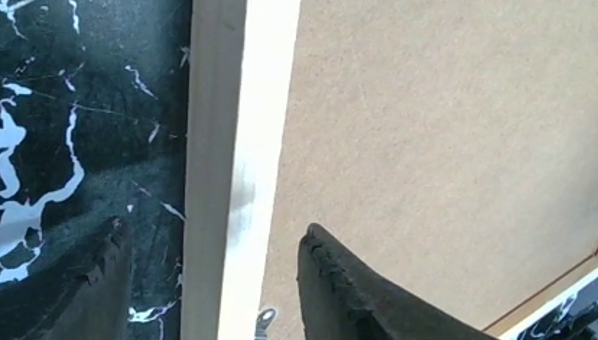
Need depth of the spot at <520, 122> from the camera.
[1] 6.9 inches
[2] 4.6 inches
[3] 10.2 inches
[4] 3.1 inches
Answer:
3
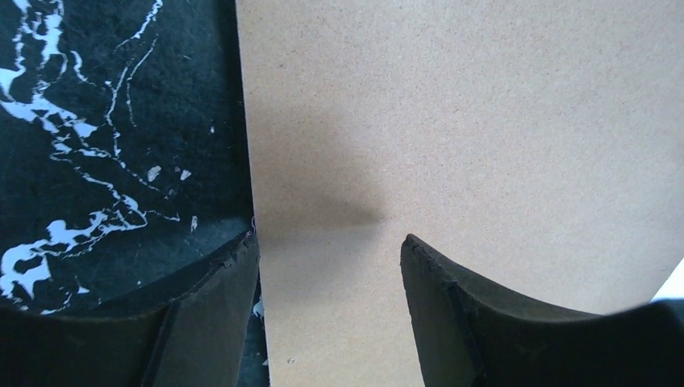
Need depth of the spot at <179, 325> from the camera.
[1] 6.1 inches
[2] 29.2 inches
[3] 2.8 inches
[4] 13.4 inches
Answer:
3
